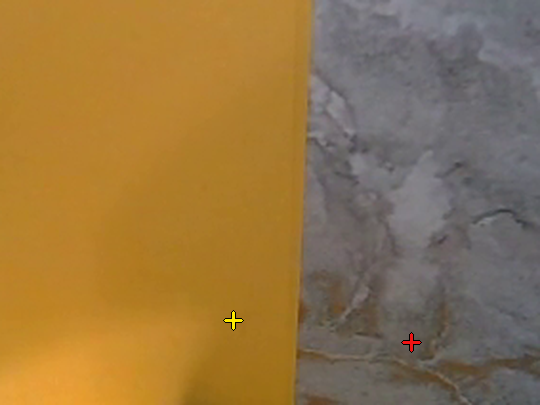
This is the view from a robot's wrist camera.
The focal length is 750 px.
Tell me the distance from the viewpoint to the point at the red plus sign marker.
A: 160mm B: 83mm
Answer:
B: 83mm
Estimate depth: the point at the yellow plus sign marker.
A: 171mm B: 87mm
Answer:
B: 87mm
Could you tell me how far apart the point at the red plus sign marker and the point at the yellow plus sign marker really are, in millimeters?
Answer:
20mm
